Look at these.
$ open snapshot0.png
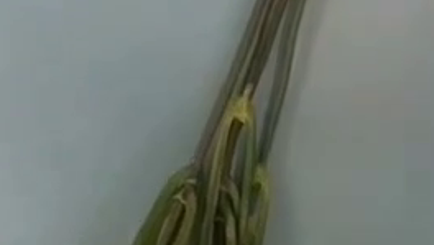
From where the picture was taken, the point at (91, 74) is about 13 cm away.
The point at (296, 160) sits 13 cm from the camera.
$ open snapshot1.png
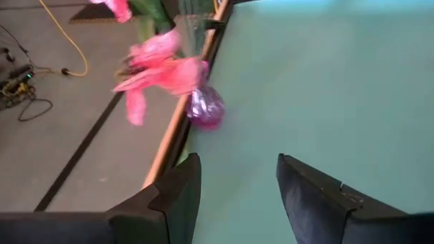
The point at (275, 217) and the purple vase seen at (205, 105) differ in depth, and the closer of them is the point at (275, 217).
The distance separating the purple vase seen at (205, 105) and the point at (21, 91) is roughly 248 cm.
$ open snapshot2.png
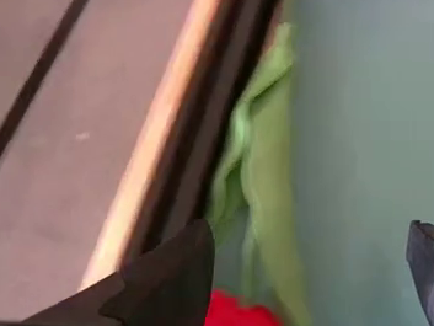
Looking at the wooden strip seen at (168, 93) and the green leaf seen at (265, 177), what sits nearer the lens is the green leaf.
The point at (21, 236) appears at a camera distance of 114 cm.
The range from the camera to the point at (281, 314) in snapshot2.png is 12 cm.
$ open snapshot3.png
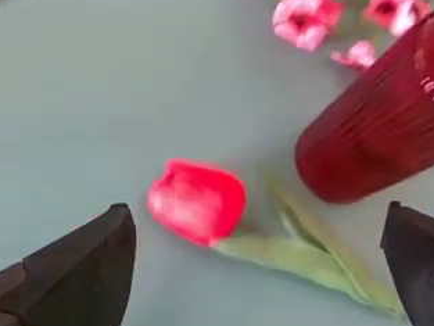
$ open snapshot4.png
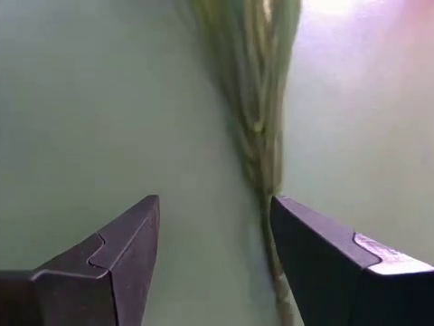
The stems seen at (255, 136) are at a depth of 14 cm.
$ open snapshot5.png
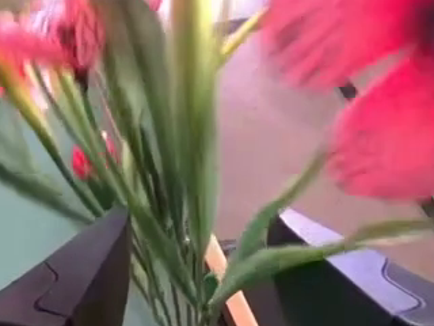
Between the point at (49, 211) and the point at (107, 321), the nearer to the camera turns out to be the point at (107, 321).
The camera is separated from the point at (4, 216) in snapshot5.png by 35 cm.
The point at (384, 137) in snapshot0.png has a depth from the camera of 13 cm.
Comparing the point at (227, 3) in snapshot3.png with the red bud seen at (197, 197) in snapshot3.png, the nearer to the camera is the red bud seen at (197, 197) in snapshot3.png.
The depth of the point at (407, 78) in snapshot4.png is 20 cm.
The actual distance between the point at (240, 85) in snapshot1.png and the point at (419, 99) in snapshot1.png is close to 28 cm.
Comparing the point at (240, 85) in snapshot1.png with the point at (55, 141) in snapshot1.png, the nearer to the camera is the point at (240, 85) in snapshot1.png.
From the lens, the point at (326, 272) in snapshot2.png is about 13 cm away.
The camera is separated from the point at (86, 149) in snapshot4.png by 12 cm.
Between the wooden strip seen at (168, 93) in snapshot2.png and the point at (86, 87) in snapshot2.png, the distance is 120 cm.
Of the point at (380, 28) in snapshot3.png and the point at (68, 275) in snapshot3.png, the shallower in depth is the point at (68, 275) in snapshot3.png.
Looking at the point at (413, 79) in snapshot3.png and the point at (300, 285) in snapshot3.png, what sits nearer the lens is the point at (413, 79) in snapshot3.png.
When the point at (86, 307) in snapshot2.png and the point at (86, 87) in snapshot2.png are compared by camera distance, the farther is the point at (86, 87) in snapshot2.png.
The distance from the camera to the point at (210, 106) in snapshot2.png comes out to 15 cm.
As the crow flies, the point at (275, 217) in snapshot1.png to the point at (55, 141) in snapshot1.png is 179 cm.
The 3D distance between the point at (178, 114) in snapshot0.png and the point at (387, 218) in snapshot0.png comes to 6 cm.
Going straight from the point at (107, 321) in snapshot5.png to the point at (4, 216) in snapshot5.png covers 32 cm.
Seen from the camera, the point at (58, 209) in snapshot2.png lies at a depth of 114 cm.
